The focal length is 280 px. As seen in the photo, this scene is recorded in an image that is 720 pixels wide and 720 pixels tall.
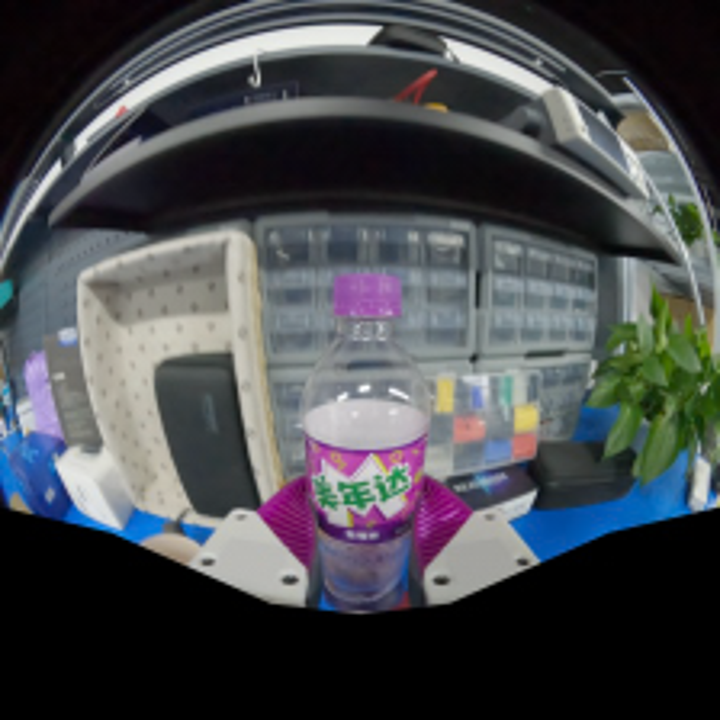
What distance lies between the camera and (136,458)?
0.30 m

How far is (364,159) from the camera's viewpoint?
26.0 cm

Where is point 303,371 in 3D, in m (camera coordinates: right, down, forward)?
(-0.070, 0.015, 0.342)

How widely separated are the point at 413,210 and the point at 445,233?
0.560 ft

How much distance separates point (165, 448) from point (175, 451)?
0.12 m

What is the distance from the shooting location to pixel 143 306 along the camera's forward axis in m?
0.28

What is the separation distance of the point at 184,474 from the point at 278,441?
138 millimetres

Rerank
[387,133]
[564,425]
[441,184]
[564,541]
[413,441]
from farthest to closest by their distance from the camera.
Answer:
[564,425]
[441,184]
[564,541]
[387,133]
[413,441]

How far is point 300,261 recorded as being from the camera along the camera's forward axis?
31.0cm

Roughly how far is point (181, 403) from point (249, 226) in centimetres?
21.7

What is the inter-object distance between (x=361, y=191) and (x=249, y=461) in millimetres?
423

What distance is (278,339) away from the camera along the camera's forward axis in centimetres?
32.8

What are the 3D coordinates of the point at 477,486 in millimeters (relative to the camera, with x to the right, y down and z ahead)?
(149, 164, 311)

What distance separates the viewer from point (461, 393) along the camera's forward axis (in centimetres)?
33.2

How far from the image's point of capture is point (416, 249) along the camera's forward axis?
32.2 cm

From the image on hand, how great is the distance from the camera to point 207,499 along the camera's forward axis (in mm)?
277

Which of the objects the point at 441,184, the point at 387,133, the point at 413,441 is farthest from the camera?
the point at 441,184

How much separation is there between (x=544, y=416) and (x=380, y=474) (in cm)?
45.2

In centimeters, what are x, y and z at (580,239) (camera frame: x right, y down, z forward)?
(54.7, -29.8, 48.5)

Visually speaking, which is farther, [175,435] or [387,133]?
[175,435]

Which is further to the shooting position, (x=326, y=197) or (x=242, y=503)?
(x=326, y=197)

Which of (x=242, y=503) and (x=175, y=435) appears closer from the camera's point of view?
(x=175, y=435)

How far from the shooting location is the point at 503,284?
1.121 feet
